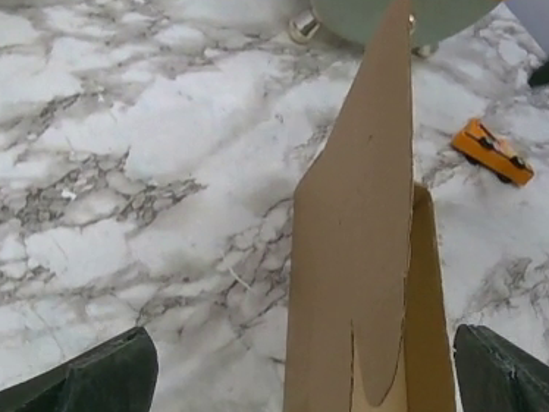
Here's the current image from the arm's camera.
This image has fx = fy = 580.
Operator: If this photo were printed on thin paper and viewed from the printed side, on which side would the cardboard at (x=367, y=361) be: right or left?
Robot: right
Operator: Scanning sideways across the image, starting from which edge, right or left, would the cardboard at (x=367, y=361) turn up later?
Robot: left
